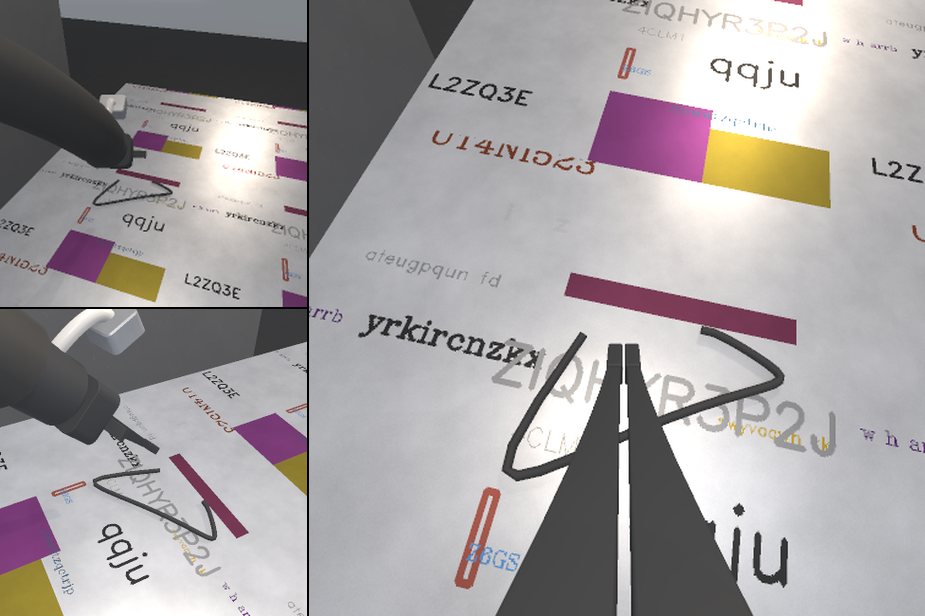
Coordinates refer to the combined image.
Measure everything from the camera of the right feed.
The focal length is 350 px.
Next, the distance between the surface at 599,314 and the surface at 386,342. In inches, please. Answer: 5.4 inches
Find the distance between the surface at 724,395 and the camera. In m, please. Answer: 0.213 metres
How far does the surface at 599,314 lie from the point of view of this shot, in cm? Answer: 23.6 centimetres
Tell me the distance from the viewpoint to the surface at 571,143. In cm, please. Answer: 29.2 centimetres
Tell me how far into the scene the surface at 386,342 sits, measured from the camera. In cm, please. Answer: 22.4 centimetres
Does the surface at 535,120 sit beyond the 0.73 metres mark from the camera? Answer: nope
